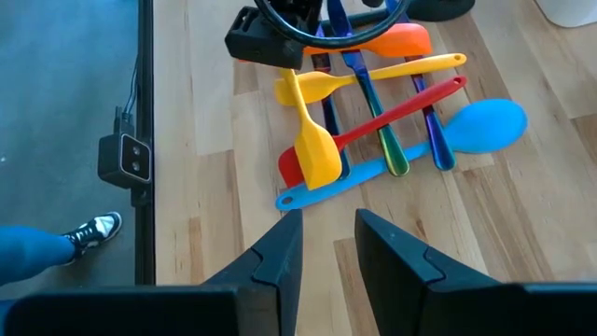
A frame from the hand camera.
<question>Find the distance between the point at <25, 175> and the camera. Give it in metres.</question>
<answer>1.384 metres</answer>
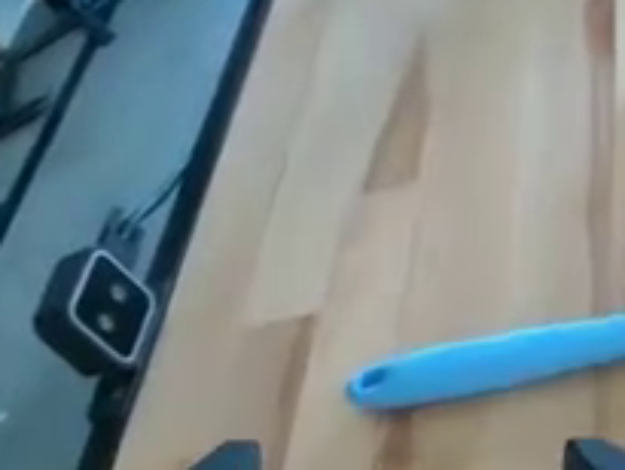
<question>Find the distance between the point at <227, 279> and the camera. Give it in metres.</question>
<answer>0.497 metres</answer>
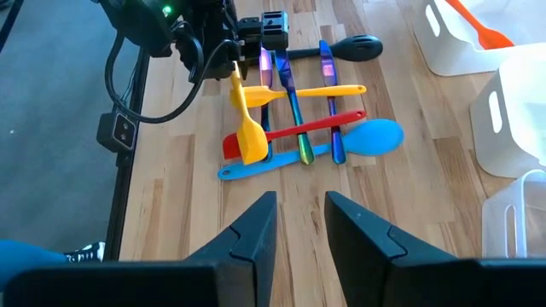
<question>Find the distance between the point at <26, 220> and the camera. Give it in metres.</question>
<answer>1.299 metres</answer>
